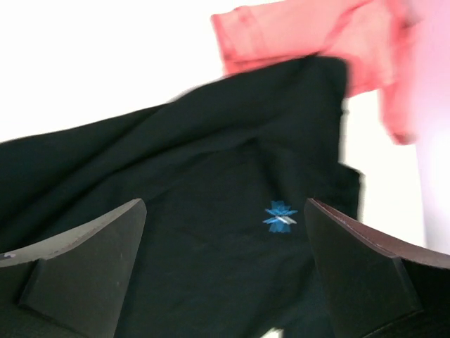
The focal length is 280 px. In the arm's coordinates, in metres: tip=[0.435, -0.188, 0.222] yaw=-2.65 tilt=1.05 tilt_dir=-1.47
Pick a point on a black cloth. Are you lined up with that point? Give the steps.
Black cloth: pixel (249, 141)
Where the gripper would land if lowered straight down: (128, 195)
Error right in the image ≈ 0.167 m
Error up in the image ≈ 0.075 m
Image right, in the arm's axes = (cos(yaw), sin(yaw)) = (cos(-2.65), sin(-2.65)) = (-0.882, -0.472)
Image up, in the arm's axes = (-sin(yaw), cos(yaw)) = (0.472, -0.882)
Move = error right × image right + error up × image up = 0.167 × (-0.882, -0.472) + 0.075 × (0.472, -0.882) = (-0.112, -0.145) m
Target = tip + move = (0.435, -0.188) + (-0.112, -0.145) = (0.323, -0.333) m
Distance to move = √((-0.112)² + (-0.145)²) = 0.183 m
Lined up (within 0.02 m)? 0.183 ≥ 0.02, so no
